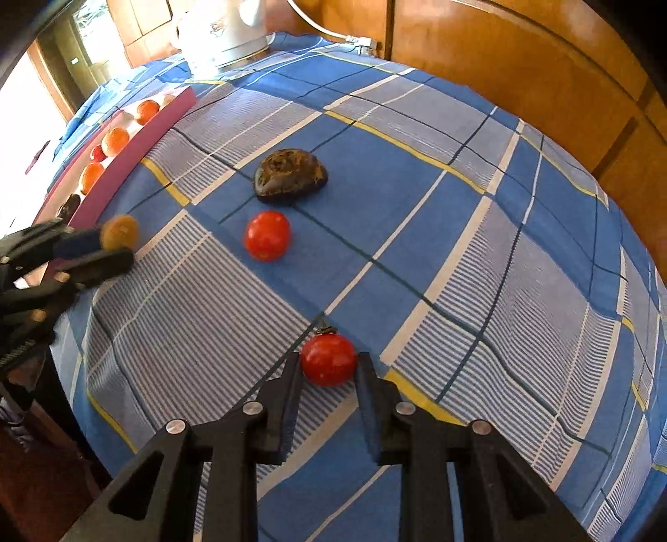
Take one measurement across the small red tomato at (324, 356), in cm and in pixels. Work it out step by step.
True span ≈ 2.5 cm
Opposite edges: (301, 359), (357, 354)
Apparent span = √((357 - 301)² + (359 - 354)²) = 56 px
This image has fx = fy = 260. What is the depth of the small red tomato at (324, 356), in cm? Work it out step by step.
Distance = focal length · true span / apparent span = 260 · 2.5 / 56 = 11.6 cm
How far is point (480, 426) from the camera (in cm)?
6.3
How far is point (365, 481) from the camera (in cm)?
10.2
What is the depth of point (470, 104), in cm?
21.6
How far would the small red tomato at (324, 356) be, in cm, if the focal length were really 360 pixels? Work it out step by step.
Distance = focal length · true span / apparent span = 360 · 2.5 / 56 = 16.1 cm
